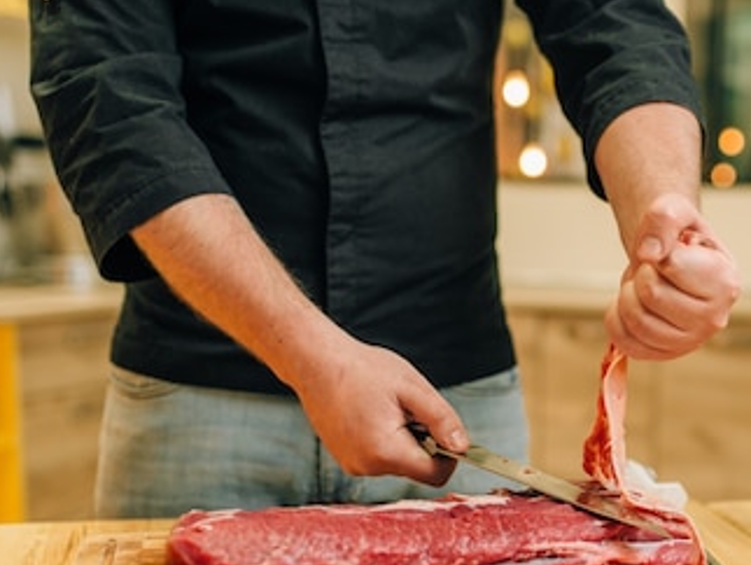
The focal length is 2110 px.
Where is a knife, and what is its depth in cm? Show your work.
Location: (544, 484)
Edge pixels: (411, 433), (675, 535)
Apparent size = √((675 - 411)² + (535 - 433)²) = 283 px
Real size ≈ 19.1 cm
Distance from the camera = focal length · real size / apparent size = 2110 · 19.1 / 283 = 142.4 cm
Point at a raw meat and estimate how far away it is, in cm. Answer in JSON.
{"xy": [437, 538], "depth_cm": 134.3}
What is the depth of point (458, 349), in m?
1.78
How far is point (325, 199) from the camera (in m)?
1.69
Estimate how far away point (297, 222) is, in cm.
169.3
